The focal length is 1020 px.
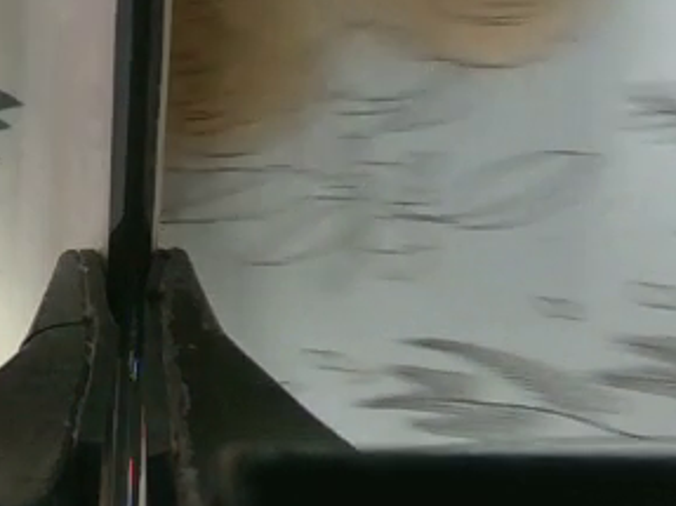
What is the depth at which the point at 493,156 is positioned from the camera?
14.1 centimetres

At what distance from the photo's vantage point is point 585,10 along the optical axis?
5.19 inches

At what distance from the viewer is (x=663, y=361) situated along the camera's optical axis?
149 millimetres

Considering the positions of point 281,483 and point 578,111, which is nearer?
point 281,483

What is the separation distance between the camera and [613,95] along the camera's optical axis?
0.445ft

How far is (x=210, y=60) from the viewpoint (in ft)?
0.467

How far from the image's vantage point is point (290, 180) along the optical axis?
14.8cm

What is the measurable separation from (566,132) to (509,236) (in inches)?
0.64

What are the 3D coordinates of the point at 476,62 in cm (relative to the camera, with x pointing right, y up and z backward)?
(1.8, 2.5, -13.7)

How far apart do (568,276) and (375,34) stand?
0.042 m

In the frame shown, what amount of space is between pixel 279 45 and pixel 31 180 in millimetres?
44

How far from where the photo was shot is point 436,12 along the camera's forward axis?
0.135 meters

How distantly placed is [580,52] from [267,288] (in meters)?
0.055

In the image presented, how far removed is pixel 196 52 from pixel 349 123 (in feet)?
0.078

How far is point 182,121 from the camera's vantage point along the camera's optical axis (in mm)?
147

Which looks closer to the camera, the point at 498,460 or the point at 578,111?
the point at 498,460

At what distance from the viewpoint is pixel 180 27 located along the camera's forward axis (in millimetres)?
141

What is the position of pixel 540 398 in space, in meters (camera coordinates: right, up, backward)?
(0.027, -0.020, -0.154)

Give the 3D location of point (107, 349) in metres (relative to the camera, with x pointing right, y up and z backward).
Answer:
(-0.024, -0.010, -0.105)

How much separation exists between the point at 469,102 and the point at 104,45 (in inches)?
2.01
